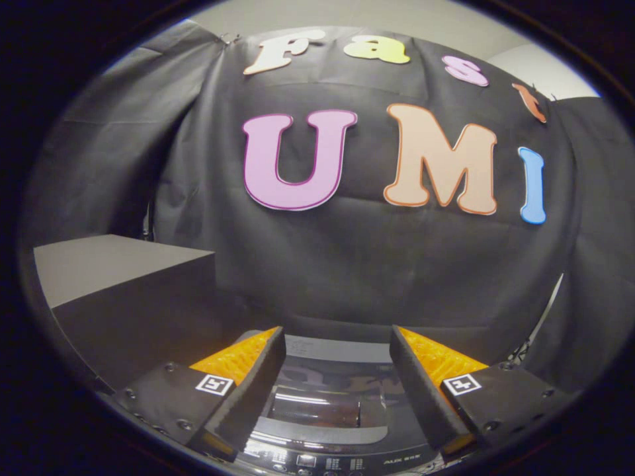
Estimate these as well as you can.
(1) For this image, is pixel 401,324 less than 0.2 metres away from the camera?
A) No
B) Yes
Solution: A
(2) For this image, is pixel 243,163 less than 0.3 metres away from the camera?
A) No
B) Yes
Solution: A
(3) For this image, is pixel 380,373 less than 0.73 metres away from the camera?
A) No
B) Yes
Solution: B
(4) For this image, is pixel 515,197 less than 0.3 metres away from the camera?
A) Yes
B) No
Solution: B
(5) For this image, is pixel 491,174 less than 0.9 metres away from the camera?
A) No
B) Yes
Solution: B
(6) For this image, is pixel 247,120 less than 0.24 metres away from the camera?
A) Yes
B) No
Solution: B
